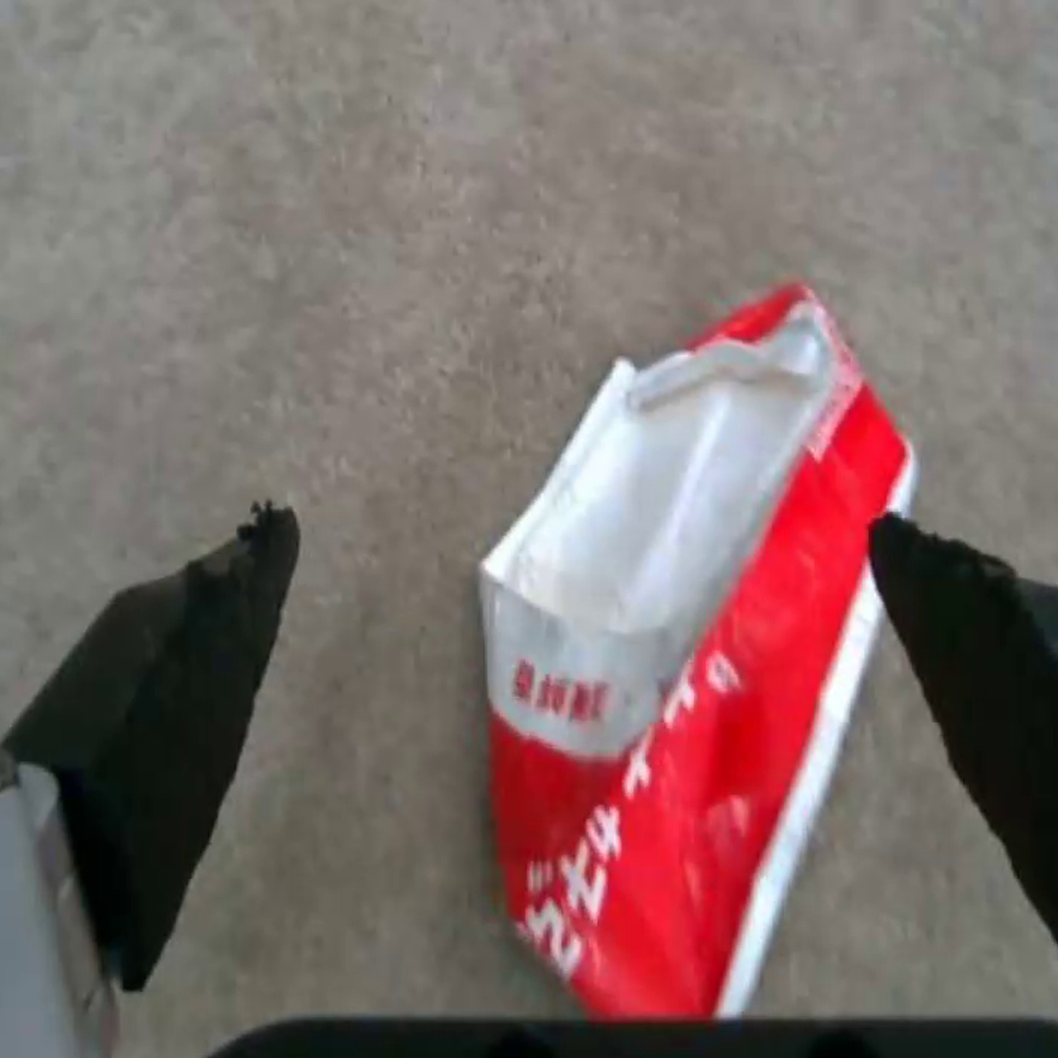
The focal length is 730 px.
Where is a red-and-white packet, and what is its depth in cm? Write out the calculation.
Location: (690, 646)
Edge pixels: (480, 579), (855, 701)
Apparent size = sqrt((855 - 480)^2 + (701 - 579)^2) = 394 px
Physical size ≈ 10.2 cm
Depth = focal length * physical size / apparent size = 730 * 10.2 / 394 = 18.9 cm
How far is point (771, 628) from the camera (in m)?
0.19
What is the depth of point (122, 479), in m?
0.18
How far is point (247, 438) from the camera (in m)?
0.19
